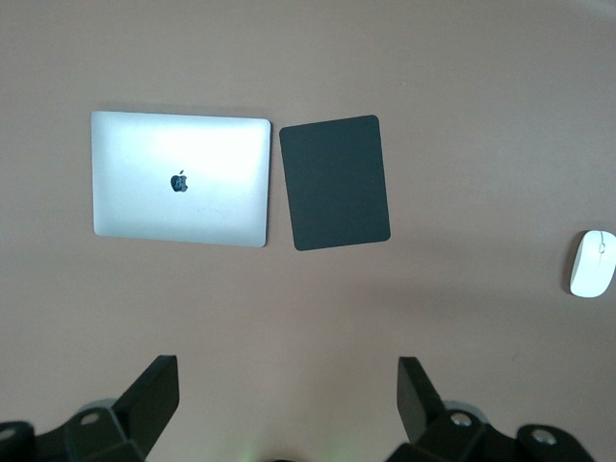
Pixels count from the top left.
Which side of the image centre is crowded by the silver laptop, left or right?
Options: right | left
left

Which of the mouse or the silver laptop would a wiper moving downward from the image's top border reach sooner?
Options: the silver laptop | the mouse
the silver laptop

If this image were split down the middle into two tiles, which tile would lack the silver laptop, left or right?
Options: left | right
right

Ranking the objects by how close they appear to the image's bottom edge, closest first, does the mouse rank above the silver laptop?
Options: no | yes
yes

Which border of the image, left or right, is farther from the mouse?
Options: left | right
left

